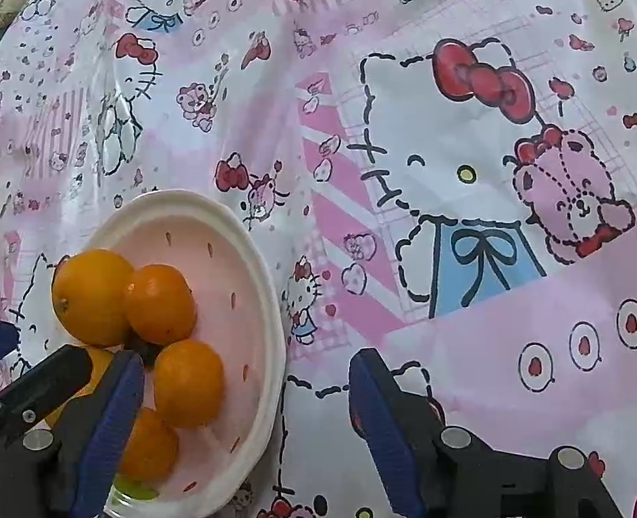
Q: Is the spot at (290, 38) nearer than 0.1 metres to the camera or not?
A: no
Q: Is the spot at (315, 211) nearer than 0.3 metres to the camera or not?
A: yes
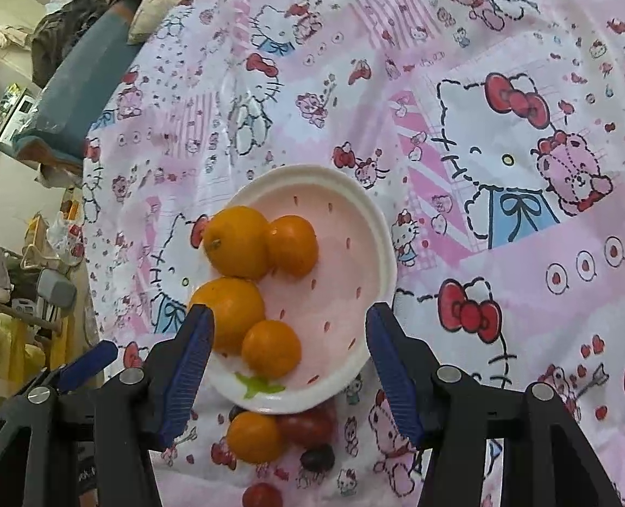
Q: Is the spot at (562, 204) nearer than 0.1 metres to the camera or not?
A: no
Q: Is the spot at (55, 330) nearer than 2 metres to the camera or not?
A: yes
